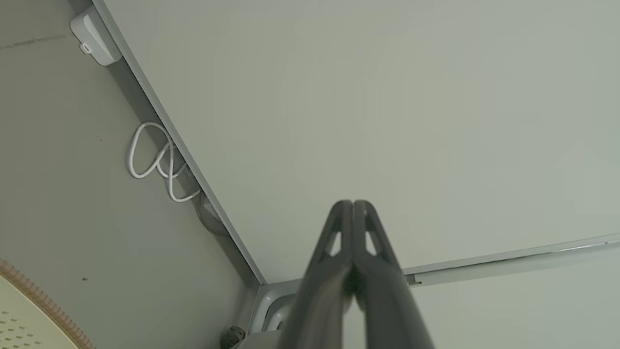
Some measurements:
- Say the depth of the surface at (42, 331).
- 15.6 inches
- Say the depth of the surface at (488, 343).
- 38.1 inches
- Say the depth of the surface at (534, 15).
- 21.4 inches
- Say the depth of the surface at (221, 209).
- 34.4 inches
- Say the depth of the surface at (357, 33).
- 24.2 inches
